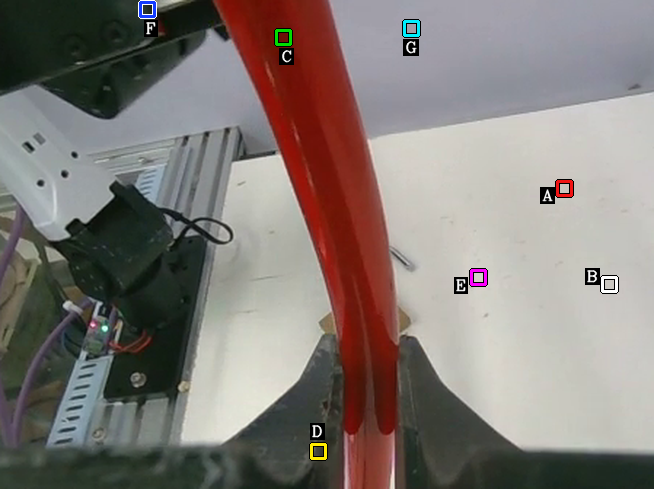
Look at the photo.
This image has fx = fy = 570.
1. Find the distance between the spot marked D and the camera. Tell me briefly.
Roughly 2.9 inches.
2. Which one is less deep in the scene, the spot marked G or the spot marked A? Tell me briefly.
The spot marked A, by the look of it.
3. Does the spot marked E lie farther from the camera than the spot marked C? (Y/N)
Y
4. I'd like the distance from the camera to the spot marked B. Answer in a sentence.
The camera is 19.0 inches from the spot marked B.
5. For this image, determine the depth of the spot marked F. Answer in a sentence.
The spot marked F sits about 5.8 inches away.
